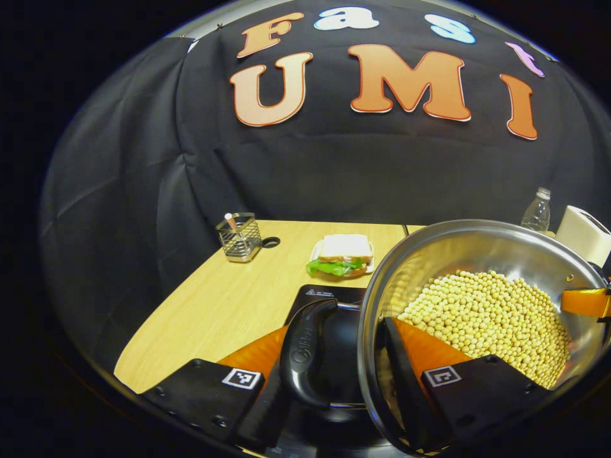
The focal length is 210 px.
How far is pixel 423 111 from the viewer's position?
1.329 ft

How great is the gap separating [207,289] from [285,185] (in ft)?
1.504

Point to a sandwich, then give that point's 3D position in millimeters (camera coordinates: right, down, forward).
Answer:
(344, 255), at (76, 60, 398)

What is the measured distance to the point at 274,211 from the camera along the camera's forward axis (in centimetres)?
77.5

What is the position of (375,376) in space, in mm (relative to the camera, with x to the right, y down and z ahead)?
(30, 81, 69)

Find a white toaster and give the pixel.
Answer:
[583, 234]

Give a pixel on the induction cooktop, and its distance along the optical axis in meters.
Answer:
(323, 291), 0.327 meters

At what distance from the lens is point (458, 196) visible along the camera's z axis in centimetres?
49.1

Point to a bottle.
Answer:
[536,213]

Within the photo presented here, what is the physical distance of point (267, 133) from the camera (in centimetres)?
60.2

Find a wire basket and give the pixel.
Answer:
(240, 238)

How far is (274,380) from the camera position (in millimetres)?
66

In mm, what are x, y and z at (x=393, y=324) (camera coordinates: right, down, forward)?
(55, 72, 110)

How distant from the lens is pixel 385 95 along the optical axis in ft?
1.372

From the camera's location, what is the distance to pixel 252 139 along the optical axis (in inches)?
24.86

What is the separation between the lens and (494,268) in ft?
0.504

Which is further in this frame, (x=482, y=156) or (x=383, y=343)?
(x=482, y=156)

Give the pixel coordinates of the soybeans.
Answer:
(492, 317)

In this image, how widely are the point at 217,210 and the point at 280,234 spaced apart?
1.320 ft

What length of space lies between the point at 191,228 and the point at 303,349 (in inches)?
33.35

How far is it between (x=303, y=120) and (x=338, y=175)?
0.230 meters

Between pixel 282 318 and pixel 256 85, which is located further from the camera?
pixel 256 85

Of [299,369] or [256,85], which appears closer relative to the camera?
[299,369]
